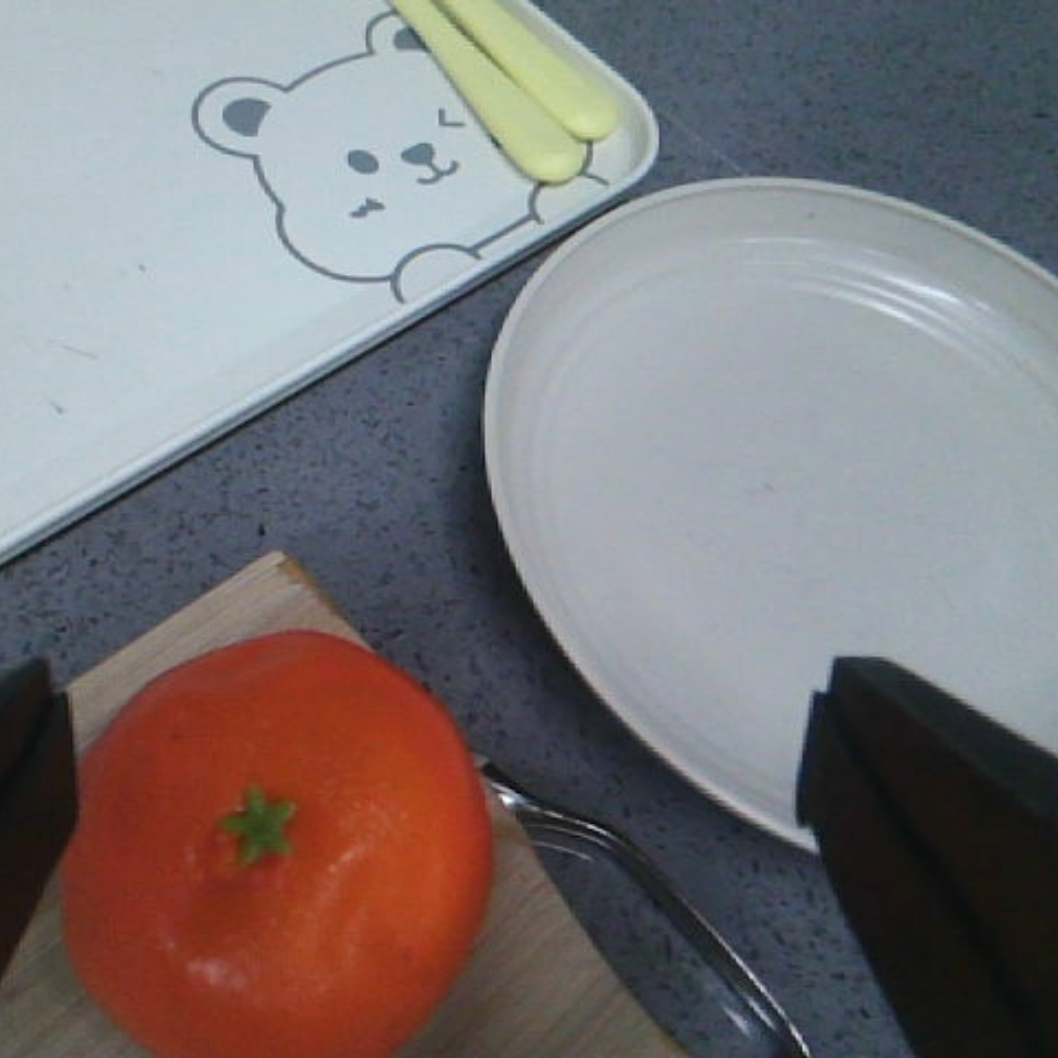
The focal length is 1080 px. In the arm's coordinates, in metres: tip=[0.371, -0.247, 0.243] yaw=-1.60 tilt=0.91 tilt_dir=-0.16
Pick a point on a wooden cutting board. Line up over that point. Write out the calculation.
Wooden cutting board: at (534, 992)
Spot straight below the gripper: (363, 887)
Gap right in the image ~ 0.040 m
Gap up in the image ~ -0.008 m
Image right, in the arm's axes = (cos(yaw), sin(yaw)) = (cos(-1.60), sin(-1.60)) = (-0.029, -1.000)
Image up, in the arm's axes = (-sin(yaw), cos(yaw)) = (1.000, -0.029)
Move = gap right * image right + gap up * image up = 0.040 * (-0.029, -1.000) + (-0.008) * (1.000, -0.029) = (-0.009, -0.040) m
Goal = tip + move = (0.371, -0.247) + (-0.009, -0.040) = (0.362, -0.287) m
Length of the move = sqrt((-0.009)**2 + (-0.040)**2) = 0.041 m
Lined up before moving (within 0.02 m)? 0.041 >= 0.02, so no
